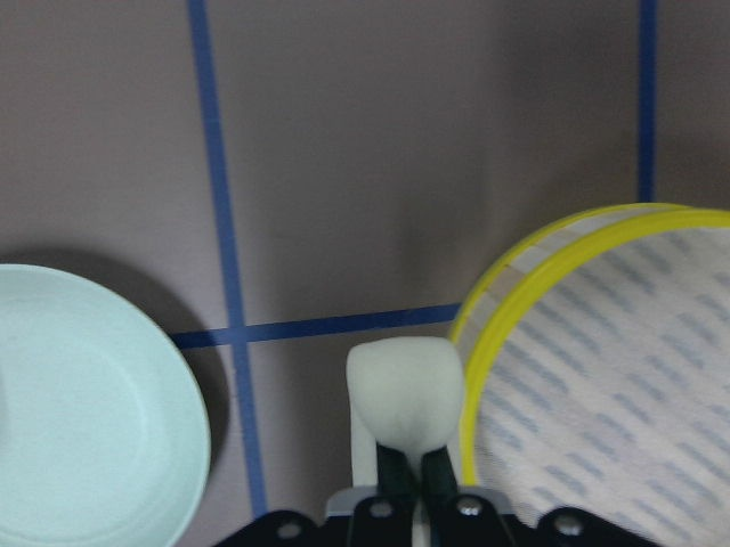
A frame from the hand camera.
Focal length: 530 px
The distance from the camera to the point at [452, 276] comes out to 12.1 inches.
From the viewpoint of this photo, the point at [703, 389] is 10.2 inches away.
The point at [144, 332] and the point at [337, 516] differ in depth, and the closer of them is the point at [337, 516].
From the lens, the point at [113, 478] is about 12.5 inches away.
Measured from the camera, the point at [146, 213] is 11.7 inches away.
In camera coordinates, the point at [291, 455] has a depth of 12.7 inches.
